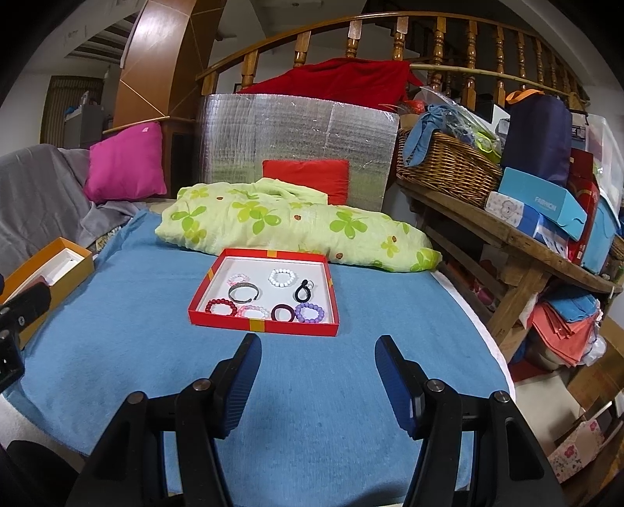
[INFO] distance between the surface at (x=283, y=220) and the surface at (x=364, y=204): 68.5 centimetres.
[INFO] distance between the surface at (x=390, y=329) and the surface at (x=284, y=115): 104.3 centimetres.
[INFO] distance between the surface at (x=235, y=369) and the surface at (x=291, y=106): 118.4 centimetres.
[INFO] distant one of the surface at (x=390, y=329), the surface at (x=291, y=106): The surface at (x=291, y=106).
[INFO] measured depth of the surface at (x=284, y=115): 94.9 centimetres.
